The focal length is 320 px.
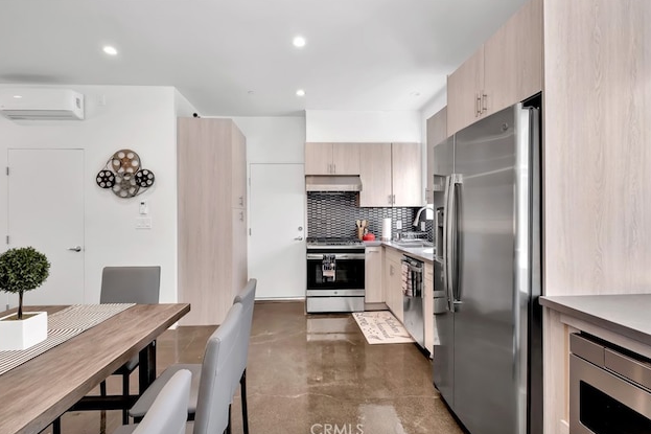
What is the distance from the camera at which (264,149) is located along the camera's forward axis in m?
4.85

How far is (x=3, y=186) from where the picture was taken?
3.50 metres

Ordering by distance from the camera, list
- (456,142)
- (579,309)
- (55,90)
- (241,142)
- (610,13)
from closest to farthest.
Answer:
(579,309)
(610,13)
(456,142)
(55,90)
(241,142)

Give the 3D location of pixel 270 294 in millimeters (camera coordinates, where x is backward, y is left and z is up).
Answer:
(-4808, 844, -1179)

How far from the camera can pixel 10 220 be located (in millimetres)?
3502

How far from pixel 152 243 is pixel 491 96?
3597 millimetres

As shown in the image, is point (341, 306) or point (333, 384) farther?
point (341, 306)

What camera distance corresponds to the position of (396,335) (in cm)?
339

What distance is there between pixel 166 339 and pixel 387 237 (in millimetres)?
3005

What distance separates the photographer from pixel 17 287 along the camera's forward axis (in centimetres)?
124

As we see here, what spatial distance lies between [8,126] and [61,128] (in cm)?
56

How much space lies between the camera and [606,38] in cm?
143

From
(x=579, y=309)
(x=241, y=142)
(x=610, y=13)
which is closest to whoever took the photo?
(x=579, y=309)

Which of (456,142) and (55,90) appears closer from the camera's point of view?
(456,142)

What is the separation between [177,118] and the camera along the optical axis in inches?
146

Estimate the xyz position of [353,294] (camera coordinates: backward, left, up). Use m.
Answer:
(-4.17, -0.37, -1.02)

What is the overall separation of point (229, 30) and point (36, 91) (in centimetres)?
240

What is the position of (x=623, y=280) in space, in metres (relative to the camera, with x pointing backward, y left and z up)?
(-1.42, -1.33, -0.29)

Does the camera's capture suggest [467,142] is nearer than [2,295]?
Yes

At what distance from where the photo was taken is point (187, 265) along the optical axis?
3.69 meters

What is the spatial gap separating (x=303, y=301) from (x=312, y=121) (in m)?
2.66

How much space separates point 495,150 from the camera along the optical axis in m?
1.54

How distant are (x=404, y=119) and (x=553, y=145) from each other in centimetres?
337
